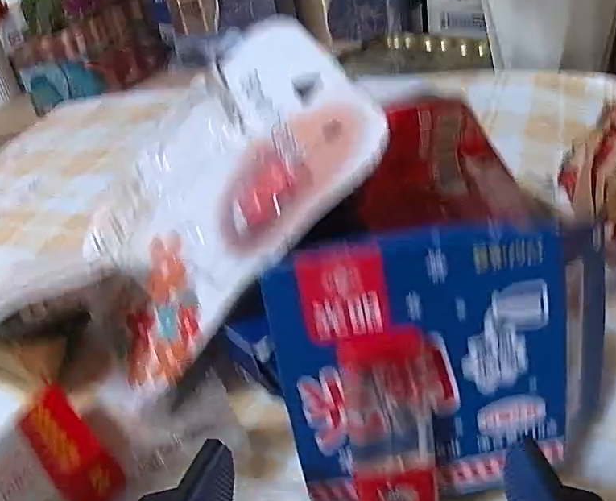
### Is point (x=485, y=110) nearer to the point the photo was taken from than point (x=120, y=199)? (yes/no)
No

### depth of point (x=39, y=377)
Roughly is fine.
219 mm

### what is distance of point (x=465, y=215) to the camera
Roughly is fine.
190 mm

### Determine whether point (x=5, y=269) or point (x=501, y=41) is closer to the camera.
Point (x=5, y=269)

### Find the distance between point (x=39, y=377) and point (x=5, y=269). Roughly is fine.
158 mm

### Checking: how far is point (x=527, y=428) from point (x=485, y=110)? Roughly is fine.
322 mm

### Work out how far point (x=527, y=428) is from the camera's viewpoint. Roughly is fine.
126 mm

